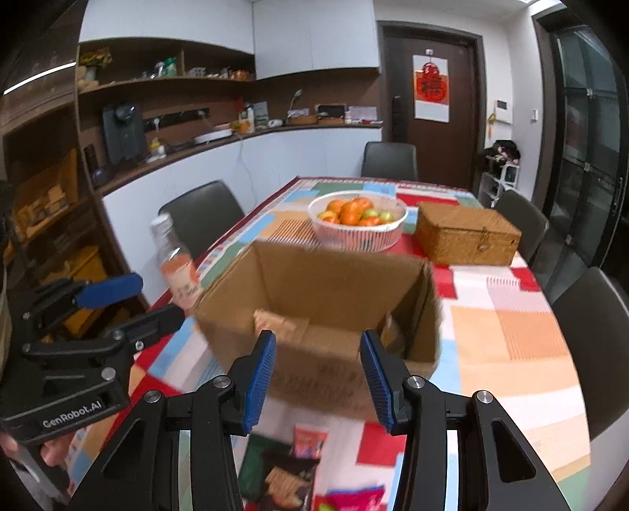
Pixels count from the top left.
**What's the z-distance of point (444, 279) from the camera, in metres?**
Roughly 0.457 metres.

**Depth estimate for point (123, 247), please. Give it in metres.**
Roughly 0.755 metres.

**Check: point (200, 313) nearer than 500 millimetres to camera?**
Yes.

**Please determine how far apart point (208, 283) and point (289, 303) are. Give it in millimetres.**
Roughly 233 millimetres.

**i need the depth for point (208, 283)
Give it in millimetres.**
Roughly 492 millimetres.

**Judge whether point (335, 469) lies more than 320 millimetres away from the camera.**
No.

